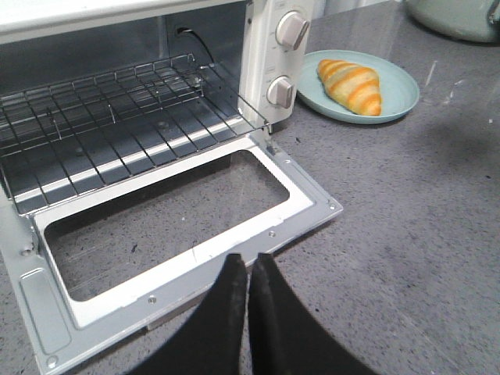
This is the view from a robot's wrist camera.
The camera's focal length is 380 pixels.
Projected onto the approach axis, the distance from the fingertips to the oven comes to 0.38 meters.
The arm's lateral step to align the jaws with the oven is 0.13 meters to the left.
